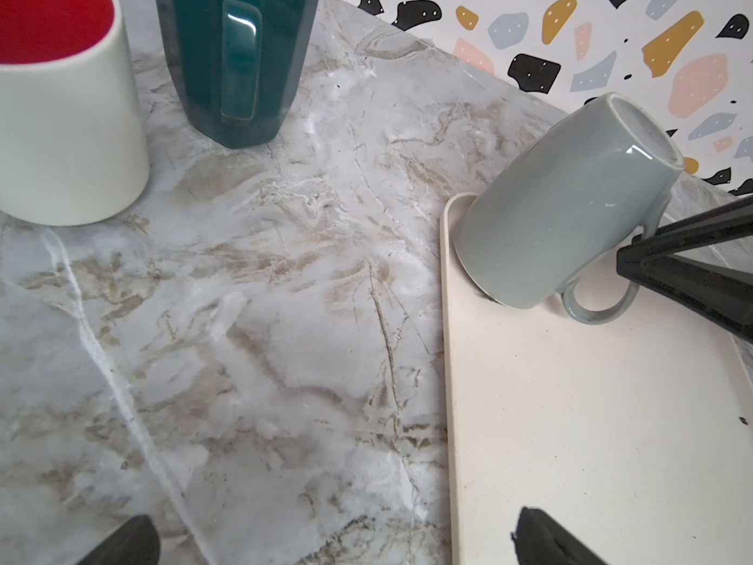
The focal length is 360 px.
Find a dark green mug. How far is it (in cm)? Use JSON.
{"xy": [236, 35], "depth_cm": 14.4}
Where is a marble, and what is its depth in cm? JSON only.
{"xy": [186, 361], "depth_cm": 17.9}
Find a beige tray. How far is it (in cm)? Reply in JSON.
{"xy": [599, 430], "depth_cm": 23.3}
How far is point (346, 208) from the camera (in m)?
0.250
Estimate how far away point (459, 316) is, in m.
0.237
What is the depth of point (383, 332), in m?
0.219
